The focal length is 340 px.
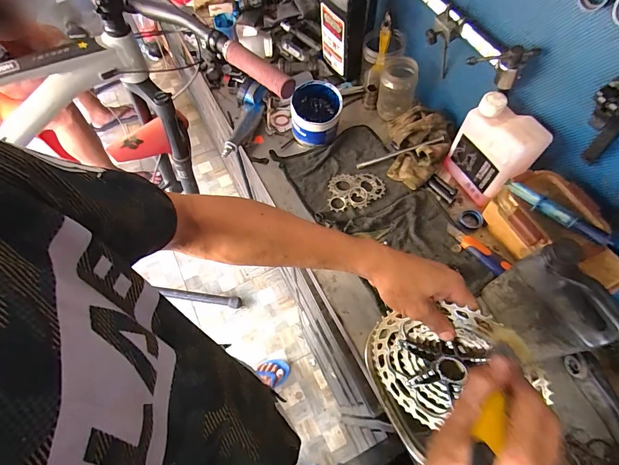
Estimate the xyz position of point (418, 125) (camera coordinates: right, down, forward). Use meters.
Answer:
(0.216, -0.213, 0.682)

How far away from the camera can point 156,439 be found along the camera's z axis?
23.5 cm

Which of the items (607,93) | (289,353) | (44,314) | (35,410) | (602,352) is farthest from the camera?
(289,353)

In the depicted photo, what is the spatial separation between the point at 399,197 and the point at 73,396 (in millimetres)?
597

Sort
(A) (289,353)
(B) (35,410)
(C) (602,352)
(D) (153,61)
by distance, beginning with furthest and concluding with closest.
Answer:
(D) (153,61), (A) (289,353), (C) (602,352), (B) (35,410)

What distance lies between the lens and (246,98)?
0.74 metres

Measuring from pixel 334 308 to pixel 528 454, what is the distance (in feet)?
1.17

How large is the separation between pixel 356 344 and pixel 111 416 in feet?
1.34

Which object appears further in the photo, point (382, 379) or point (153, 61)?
point (153, 61)

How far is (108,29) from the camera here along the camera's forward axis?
2.025 ft

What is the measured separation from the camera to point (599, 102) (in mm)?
415

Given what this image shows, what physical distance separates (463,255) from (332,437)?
925 mm

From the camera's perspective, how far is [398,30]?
0.72m

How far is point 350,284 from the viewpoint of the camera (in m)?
0.59

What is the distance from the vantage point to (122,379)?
21.1 cm

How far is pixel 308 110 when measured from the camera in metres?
0.73

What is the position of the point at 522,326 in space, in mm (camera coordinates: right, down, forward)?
(304, 134, 489)

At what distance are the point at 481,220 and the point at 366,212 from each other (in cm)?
21.2

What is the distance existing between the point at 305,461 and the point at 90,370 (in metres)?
1.22

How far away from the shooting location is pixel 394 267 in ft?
1.20

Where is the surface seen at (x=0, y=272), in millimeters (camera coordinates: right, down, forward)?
(-162, 21, 180)

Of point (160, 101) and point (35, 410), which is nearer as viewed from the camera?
point (35, 410)

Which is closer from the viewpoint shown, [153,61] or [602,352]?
[602,352]
